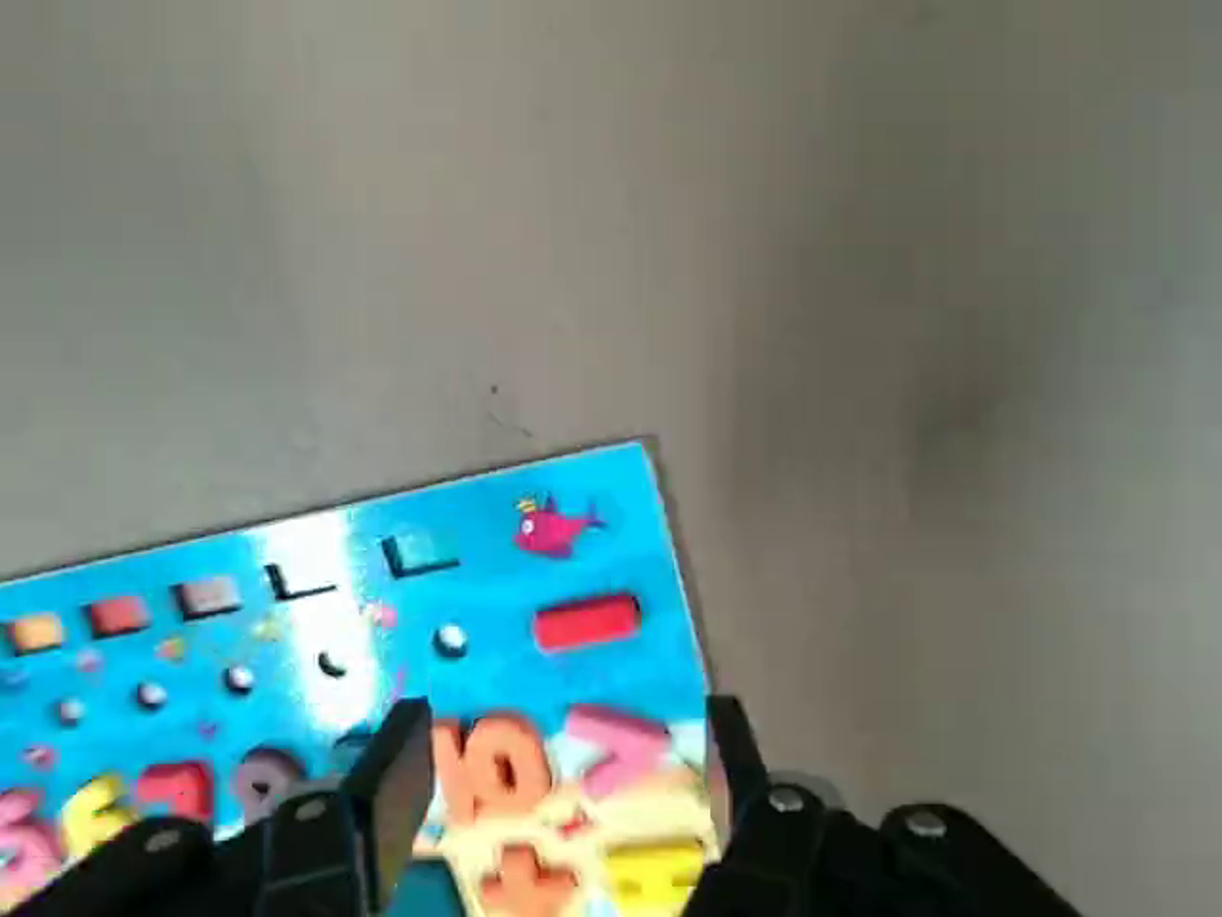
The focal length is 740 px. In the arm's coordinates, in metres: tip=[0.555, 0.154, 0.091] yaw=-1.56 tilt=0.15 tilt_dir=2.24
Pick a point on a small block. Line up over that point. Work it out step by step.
Small block: at (575, 625)
Spot straight below the gripper: (619, 575)
Gap right in the picture ≈ -0.014 m
Gap up in the picture ≈ -0.017 m
Picture right, in the arm's axes = (cos(yaw), sin(yaw)) = (cos(-1.56), sin(-1.56)) = (0.011, -1.000)
Picture up, in the arm's axes = (-sin(yaw), cos(yaw)) = (1.000, 0.011)
Move = gap right × picture right + gap up × picture up = -0.014 × (0.011, -1.000) + (-0.017) × (1.000, 0.011) = (-0.017, 0.014) m
Target = tip + move = (0.555, 0.154) + (-0.017, 0.014) = (0.538, 0.168) m
Length of the move = √((-0.017)² + 0.014²) = 0.022 m
Lined up to begin with (within 0.02 m)? 0.022 ≥ 0.02, so no
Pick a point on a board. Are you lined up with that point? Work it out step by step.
Board: at (201, 677)
Spot straight below the gripper: (619, 575)
Gap right in the picture ≈ -0.151 m
Gap up in the picture ≈ -0.044 m
Picture right, in the arm's axes = (cos(yaw), sin(yaw)) = (cos(-1.56), sin(-1.56)) = (0.011, -1.000)
Picture up, in the arm's axes = (-sin(yaw), cos(yaw)) = (1.000, 0.011)
Move = gap right × picture right + gap up × picture up = -0.151 × (0.011, -1.000) + (-0.044) × (1.000, 0.011) = (-0.046, 0.151) m
Target = tip + move = (0.555, 0.154) + (-0.046, 0.151) = (0.509, 0.305) m
Length of the move = √((-0.046)² + 0.151²) = 0.158 m
Lined up (within 0.02 m)? 0.158 ≥ 0.02, so no
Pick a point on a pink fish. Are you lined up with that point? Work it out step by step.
Pink fish: at (548, 533)
Spot straight below the gripper: (619, 575)
Gap right in the picture ≈ -0.023 m
Gap up in the picture ≈ 0.013 m
Picture right, in the arm's axes = (cos(yaw), sin(yaw)) = (cos(-1.56), sin(-1.56)) = (0.011, -1.000)
Picture up, in the arm's axes = (-sin(yaw), cos(yaw)) = (1.000, 0.011)
Move = gap right × picture right + gap up × picture up = -0.023 × (0.011, -1.000) + 0.013 × (1.000, 0.011) = (0.013, 0.023) m
Target = tip + move = (0.555, 0.154) + (0.013, 0.023) = (0.568, 0.177) m
Length of the move = √(0.013² + 0.023²) = 0.026 m
Lined up (within 0.02 m)? 0.026 ≥ 0.02, so no
